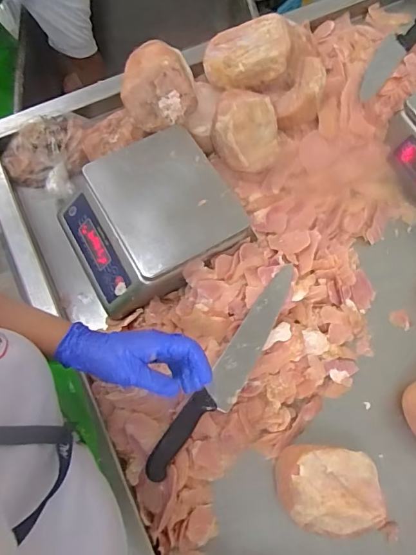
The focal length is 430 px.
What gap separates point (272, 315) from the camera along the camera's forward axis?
64.9 centimetres

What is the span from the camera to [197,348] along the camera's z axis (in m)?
0.467

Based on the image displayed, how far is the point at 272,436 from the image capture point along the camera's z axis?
62.7 centimetres

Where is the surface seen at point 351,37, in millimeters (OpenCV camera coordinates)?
(281, -468, 831)

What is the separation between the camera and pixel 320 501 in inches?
21.95

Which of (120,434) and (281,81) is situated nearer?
(120,434)

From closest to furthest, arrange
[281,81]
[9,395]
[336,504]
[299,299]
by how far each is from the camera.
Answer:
1. [9,395]
2. [336,504]
3. [299,299]
4. [281,81]

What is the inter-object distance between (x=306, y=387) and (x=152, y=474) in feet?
0.842

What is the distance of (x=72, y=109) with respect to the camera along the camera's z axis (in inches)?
31.55

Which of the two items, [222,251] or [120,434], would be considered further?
[222,251]

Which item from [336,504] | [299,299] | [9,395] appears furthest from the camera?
[299,299]

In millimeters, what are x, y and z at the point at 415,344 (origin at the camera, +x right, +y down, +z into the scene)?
(348, 113, 717)

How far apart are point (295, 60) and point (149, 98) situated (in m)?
0.282

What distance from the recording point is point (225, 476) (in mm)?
621

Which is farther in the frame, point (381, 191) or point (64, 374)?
point (381, 191)

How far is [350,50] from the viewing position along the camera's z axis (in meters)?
0.800

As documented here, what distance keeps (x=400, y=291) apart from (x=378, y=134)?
0.298 metres

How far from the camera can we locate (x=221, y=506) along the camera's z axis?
614 millimetres

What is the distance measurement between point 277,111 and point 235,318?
373 millimetres

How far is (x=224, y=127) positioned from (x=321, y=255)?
0.886 ft

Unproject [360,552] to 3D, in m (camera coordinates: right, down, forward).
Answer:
(0.219, 0.393, 0.609)

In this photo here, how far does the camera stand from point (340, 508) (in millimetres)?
555

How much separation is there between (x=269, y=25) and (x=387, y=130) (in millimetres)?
301
